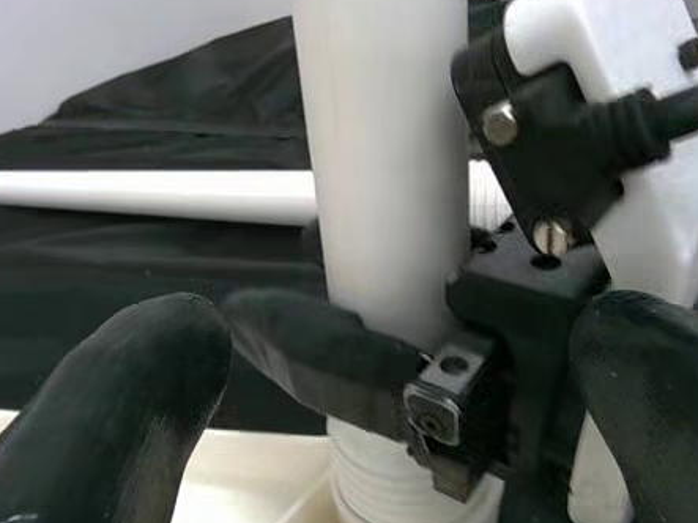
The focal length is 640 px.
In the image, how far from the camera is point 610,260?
108mm

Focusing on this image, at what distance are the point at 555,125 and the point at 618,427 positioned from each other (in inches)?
1.74

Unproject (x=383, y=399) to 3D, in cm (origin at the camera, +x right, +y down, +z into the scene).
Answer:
(0.7, 2.9, 13.1)

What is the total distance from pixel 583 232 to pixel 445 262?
0.039m

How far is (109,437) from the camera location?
2.47 inches

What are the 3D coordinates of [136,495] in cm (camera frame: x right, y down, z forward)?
(-2.2, 2.4, 6.4)

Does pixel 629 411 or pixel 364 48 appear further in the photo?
pixel 364 48

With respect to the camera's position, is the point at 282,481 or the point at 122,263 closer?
the point at 282,481

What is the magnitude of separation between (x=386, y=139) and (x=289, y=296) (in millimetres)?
46

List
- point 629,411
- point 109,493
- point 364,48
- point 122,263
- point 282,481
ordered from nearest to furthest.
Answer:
point 109,493 → point 629,411 → point 364,48 → point 282,481 → point 122,263

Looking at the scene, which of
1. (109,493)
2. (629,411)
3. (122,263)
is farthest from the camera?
(122,263)

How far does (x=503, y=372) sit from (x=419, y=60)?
0.204ft

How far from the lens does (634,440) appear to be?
3.21 inches

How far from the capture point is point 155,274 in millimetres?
347

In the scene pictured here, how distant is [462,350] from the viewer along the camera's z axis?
12.5cm

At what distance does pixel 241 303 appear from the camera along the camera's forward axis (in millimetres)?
152

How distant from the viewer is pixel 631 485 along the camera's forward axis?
82 mm

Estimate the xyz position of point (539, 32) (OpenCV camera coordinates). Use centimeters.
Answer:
(2.8, -3.4, 9.5)

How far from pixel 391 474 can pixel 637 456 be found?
0.312ft

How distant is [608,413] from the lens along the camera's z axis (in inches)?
3.50

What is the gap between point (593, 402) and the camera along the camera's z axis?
0.308ft

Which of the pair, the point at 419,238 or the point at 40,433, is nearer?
the point at 40,433
